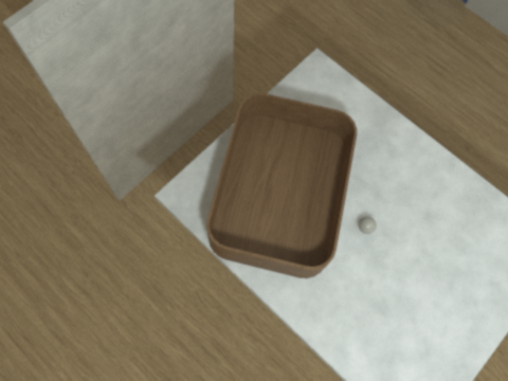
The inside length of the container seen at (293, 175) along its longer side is 359 millimetres.
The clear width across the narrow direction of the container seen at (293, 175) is 257 millimetres.
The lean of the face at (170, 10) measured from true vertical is 0°.
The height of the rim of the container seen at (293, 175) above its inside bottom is 93 millimetres.
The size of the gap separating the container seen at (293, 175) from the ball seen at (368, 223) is 50 millimetres.
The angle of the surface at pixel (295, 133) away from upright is 90°.
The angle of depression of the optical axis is 69°.
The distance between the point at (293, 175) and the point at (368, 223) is 203 millimetres.
